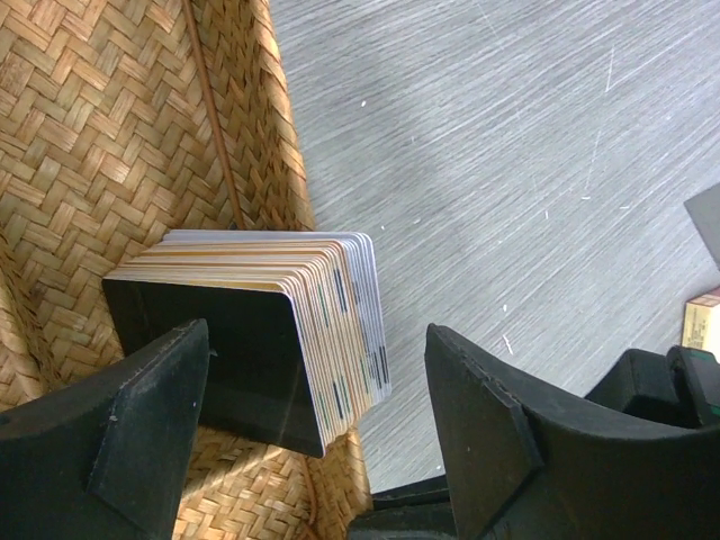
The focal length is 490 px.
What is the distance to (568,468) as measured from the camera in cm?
6.5

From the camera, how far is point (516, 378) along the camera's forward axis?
0.099 meters

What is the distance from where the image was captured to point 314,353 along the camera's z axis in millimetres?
136

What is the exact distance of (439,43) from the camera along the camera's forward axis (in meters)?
0.238

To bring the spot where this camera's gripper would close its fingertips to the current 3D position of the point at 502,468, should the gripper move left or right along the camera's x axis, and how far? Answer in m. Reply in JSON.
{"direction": "right", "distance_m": 0.040}

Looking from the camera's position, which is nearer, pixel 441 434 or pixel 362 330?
pixel 441 434

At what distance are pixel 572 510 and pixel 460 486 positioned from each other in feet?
0.173

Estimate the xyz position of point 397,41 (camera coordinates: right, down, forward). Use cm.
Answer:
(1.7, -10.5, 22.5)

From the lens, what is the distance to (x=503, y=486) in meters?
0.087

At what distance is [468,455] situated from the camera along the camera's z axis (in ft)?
0.353

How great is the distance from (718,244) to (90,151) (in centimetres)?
17.7

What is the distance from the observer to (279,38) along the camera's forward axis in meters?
0.192

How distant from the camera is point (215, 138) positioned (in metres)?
0.183

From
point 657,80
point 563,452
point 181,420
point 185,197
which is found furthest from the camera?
point 657,80

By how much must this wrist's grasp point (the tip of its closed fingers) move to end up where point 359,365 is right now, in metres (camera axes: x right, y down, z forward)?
(0.014, 0.011, 0.003)

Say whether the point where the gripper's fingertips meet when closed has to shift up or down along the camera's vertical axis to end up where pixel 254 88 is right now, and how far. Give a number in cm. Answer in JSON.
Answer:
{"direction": "up", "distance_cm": 7.8}

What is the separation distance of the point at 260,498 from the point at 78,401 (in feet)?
0.537

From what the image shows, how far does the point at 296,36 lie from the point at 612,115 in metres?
0.233

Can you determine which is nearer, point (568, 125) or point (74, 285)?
point (74, 285)

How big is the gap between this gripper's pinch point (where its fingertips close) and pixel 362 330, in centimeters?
1.6

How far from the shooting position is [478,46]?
0.253m

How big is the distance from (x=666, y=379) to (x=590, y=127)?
23.0 centimetres

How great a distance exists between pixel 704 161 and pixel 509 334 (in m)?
0.249

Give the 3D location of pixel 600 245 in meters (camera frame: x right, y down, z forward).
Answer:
(0.165, -0.017, 0.347)

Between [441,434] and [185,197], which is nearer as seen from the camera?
[441,434]

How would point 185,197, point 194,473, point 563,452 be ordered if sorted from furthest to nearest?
point 185,197 → point 194,473 → point 563,452

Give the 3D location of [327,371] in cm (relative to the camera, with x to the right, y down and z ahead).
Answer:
(-1.0, 3.0, 14.1)
